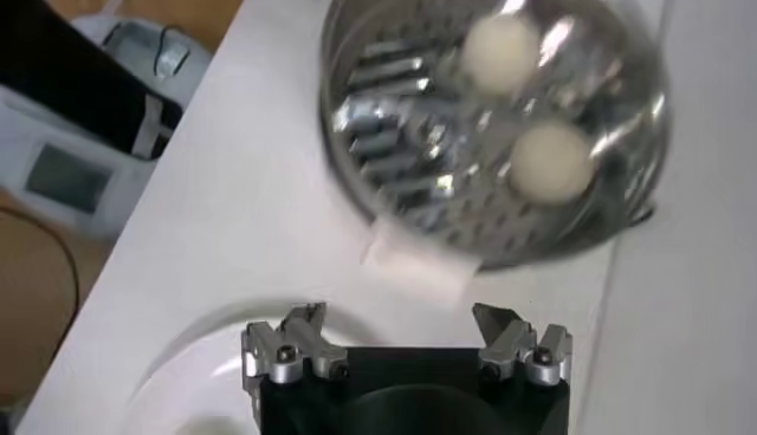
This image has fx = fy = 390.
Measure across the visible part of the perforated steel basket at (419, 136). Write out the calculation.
Actual size ≈ 28.8 cm
Opposite edges: (324, 134), (667, 134)
Size in the image = 667 - 324 = 343 px
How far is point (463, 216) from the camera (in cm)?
35.5
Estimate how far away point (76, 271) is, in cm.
105.8
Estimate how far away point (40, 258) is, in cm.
106.5
